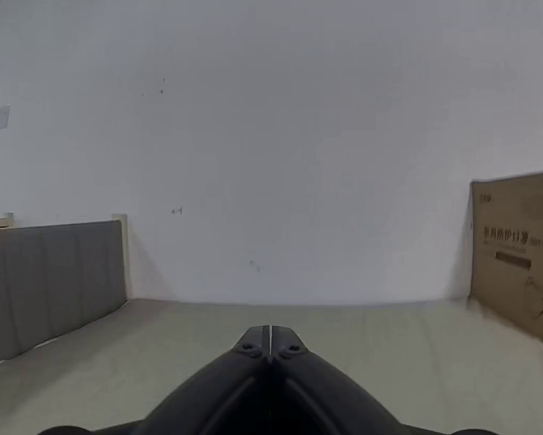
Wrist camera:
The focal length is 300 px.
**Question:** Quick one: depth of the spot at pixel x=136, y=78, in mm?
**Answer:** Around 1237 mm.

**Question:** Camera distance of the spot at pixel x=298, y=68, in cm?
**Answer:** Estimated at 115.6 cm.

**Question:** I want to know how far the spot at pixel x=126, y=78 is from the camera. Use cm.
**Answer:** 124.3 cm from the camera.

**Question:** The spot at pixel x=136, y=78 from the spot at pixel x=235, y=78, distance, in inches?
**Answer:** I get 19.5 in.

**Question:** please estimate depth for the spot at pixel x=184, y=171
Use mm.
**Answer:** Somewhere near 1226 mm.

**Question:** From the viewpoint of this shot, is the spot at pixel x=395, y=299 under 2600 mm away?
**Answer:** Yep.

